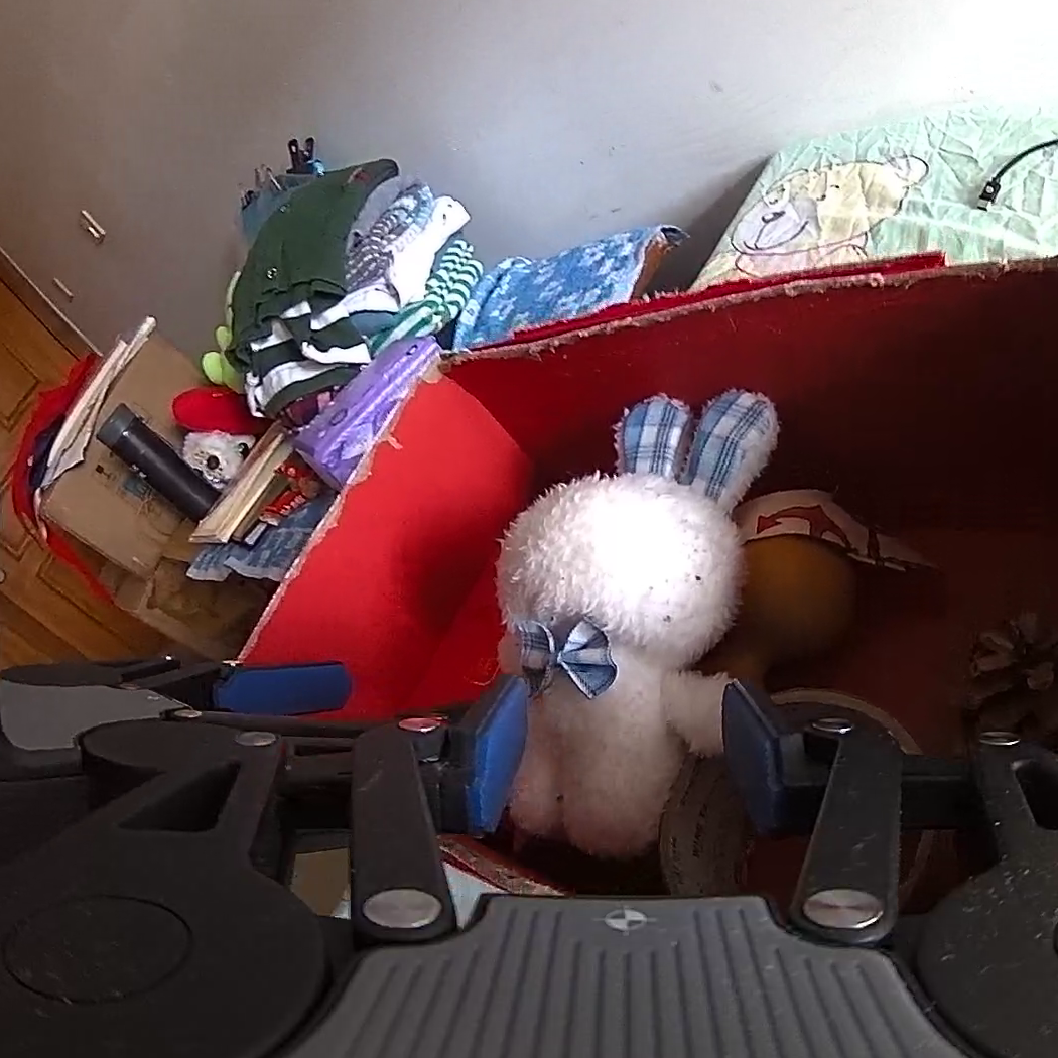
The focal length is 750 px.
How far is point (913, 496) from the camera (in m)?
0.27
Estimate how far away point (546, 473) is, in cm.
39.2
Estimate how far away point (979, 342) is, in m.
0.20
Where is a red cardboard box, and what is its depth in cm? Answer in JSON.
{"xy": [963, 404], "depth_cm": 22.6}
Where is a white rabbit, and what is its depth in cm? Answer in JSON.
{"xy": [616, 572], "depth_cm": 21.4}
